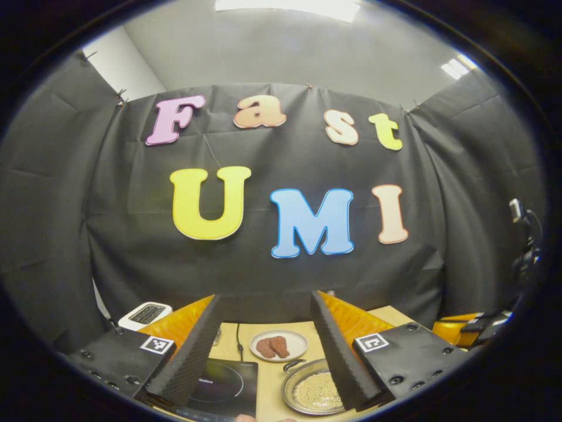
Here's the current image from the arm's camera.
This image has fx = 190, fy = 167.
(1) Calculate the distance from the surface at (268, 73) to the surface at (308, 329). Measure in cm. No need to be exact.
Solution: About 239 cm
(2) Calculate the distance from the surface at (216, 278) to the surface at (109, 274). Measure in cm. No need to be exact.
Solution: About 61 cm
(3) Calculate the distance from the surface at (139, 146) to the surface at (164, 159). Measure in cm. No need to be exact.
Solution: About 19 cm
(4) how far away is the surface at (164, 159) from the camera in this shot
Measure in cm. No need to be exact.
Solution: About 68 cm
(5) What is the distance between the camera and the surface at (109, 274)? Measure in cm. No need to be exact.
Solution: About 58 cm
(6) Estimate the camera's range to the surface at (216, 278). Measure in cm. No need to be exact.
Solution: About 69 cm
